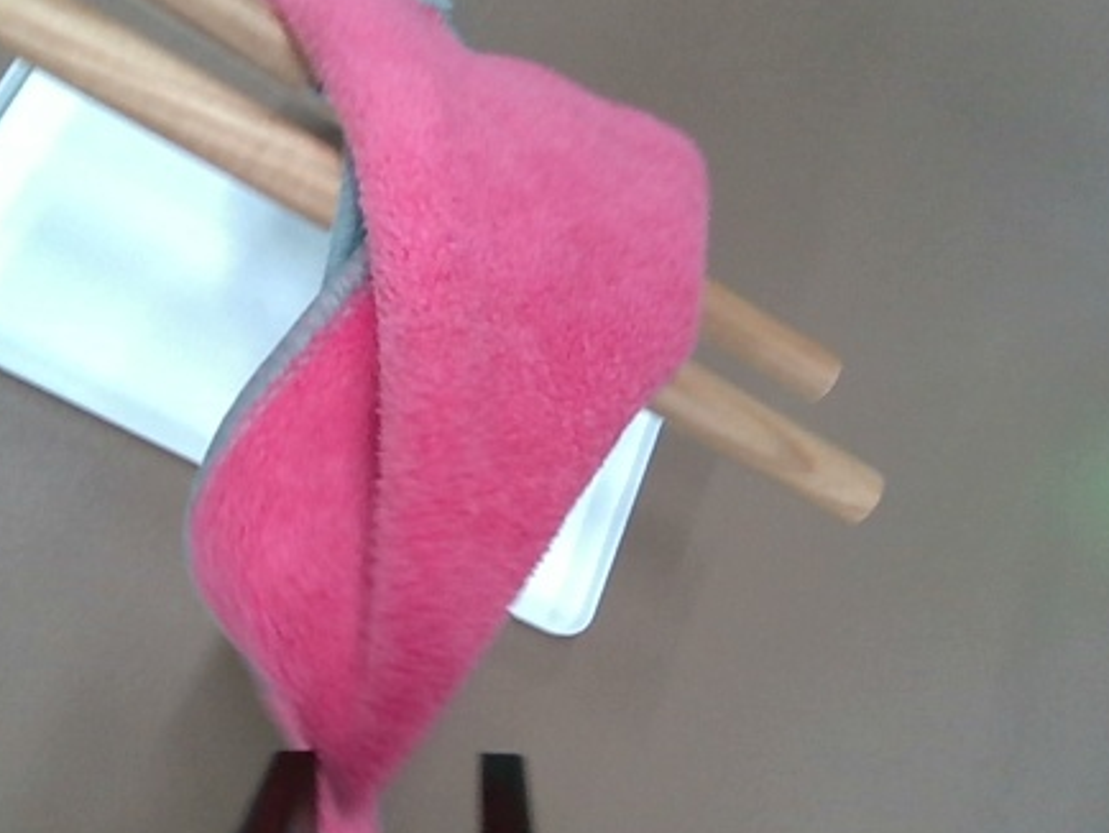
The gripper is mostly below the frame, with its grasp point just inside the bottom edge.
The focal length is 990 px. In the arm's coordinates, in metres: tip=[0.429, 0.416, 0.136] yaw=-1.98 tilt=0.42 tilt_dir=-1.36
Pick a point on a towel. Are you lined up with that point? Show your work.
Towel: pixel (397, 468)
Spot straight below the gripper: (269, 716)
Error right in the image ≈ -0.006 m (measured parallel to the ground, though from here the point appears right of the landing spot)
Error up in the image ≈ 0.054 m
Image right, in the arm's axes = (cos(yaw), sin(yaw)) = (cos(-1.98), sin(-1.98)) = (-0.398, -0.917)
Image up, in the arm's axes = (-sin(yaw), cos(yaw)) = (0.917, -0.398)
Move = error right × image right + error up × image up = -0.006 × (-0.398, -0.917) + 0.054 × (0.917, -0.398) = (0.052, -0.016) m
Target = tip + move = (0.429, 0.416) + (0.052, -0.016) = (0.481, 0.400) m
Distance to move = √(0.052² + (-0.016)²) = 0.054 m
Lined up (within 0.02 m)? 0.054 ≥ 0.02, so no
